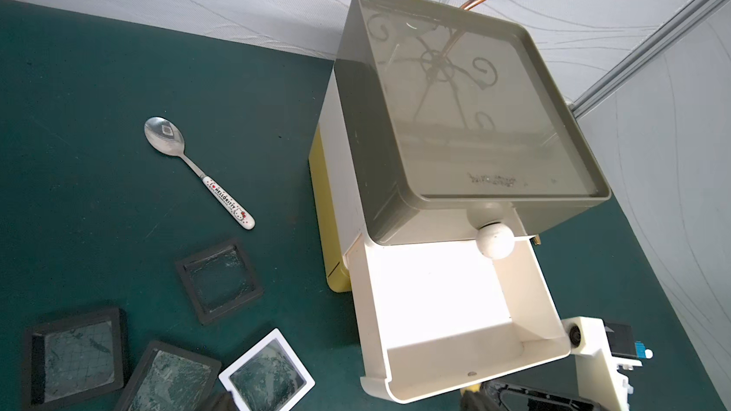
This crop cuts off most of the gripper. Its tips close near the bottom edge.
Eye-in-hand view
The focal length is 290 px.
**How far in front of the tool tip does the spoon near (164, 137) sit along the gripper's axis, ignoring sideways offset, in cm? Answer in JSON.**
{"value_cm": 30.5}

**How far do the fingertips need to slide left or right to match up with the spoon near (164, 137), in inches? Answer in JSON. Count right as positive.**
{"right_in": -8.7}

